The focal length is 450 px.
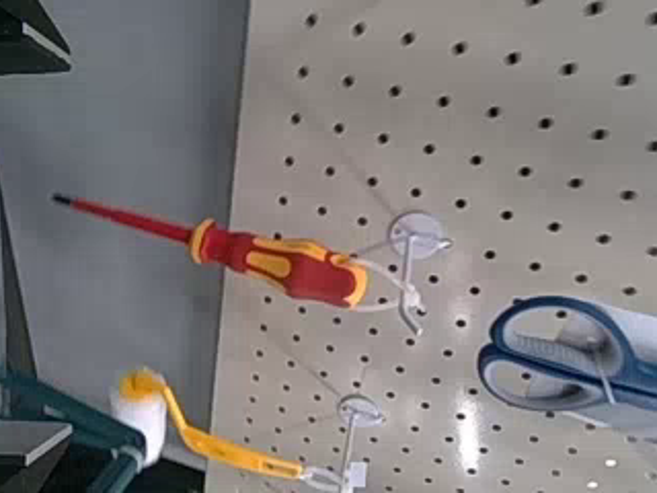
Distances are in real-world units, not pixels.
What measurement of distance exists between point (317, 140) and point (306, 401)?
0.232 m

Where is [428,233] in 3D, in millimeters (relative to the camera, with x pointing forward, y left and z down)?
(301, -65, -9)

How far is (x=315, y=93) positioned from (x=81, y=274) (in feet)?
1.048

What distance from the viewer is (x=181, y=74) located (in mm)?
323

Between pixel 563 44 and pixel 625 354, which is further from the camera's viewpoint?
pixel 563 44

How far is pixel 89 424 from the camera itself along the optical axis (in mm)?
276

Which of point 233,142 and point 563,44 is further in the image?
point 233,142

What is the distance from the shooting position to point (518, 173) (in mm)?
277

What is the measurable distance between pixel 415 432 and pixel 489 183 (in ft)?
0.734

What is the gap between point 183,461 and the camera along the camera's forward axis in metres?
0.524

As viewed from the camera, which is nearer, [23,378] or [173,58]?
[23,378]

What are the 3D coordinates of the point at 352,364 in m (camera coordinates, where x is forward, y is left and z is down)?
(0.366, -0.019, 0.097)

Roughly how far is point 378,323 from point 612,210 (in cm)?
16.7

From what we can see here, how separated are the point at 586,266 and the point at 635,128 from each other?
8.6cm

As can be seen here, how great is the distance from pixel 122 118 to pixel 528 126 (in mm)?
296

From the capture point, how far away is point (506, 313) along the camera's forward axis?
0.222 meters

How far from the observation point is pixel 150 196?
1.235 feet

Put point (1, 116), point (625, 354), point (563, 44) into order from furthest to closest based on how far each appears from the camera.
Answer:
point (1, 116) > point (563, 44) > point (625, 354)

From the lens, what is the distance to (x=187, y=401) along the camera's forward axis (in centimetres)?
48.7

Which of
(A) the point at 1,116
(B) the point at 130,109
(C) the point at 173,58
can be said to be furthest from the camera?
(A) the point at 1,116

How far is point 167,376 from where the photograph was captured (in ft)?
1.569

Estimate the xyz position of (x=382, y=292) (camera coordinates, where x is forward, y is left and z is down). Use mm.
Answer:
(331, -39, 34)

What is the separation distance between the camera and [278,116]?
291 mm
